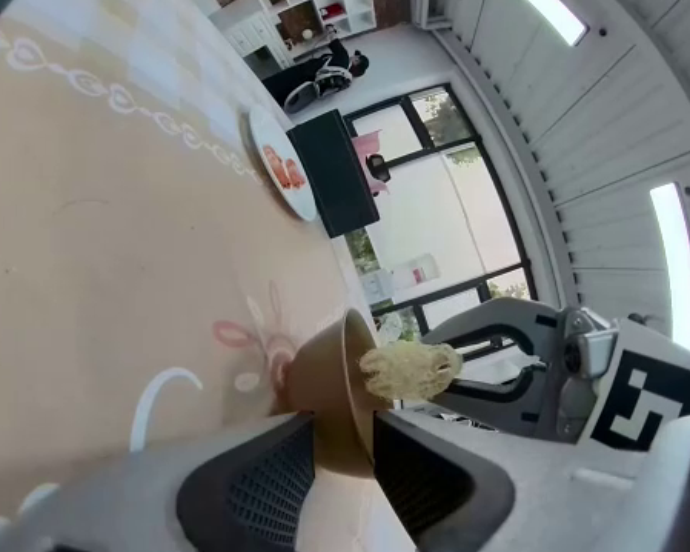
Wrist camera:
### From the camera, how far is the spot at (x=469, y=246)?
About 270.0 cm.

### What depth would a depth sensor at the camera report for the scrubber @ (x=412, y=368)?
About 14.6 cm.

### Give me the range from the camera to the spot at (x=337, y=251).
About 44.0 cm.

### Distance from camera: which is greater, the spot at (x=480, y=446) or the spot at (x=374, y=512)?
The spot at (x=374, y=512).

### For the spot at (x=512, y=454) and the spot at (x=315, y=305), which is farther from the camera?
The spot at (x=315, y=305).

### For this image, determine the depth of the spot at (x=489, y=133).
About 240.0 cm.

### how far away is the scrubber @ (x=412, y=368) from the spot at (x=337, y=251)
About 32.0 cm.

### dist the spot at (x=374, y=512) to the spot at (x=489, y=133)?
About 349.1 cm.

